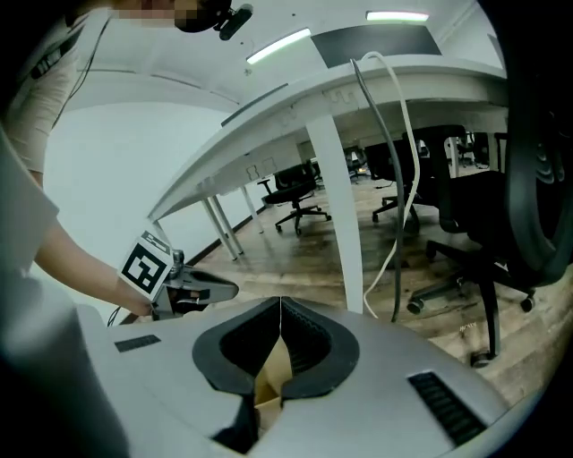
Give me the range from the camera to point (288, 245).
130.0 centimeters
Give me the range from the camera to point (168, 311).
14.0 centimeters
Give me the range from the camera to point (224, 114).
229.1 centimeters
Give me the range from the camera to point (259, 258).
129.1 centimeters
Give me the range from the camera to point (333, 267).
82.0 centimeters
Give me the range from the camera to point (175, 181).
37.5 centimeters
